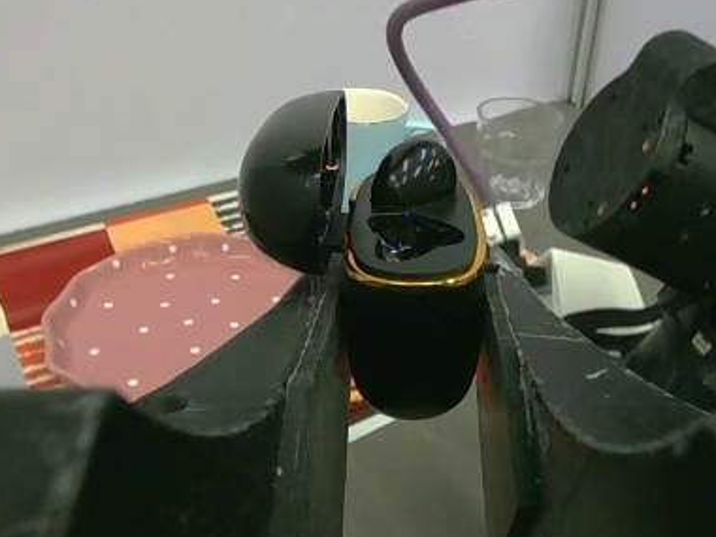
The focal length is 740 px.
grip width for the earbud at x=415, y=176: 1.4 centimetres
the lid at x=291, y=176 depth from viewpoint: 10.5 centimetres
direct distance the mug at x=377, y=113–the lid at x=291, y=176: 54.8 centimetres
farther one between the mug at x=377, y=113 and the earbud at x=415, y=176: The mug
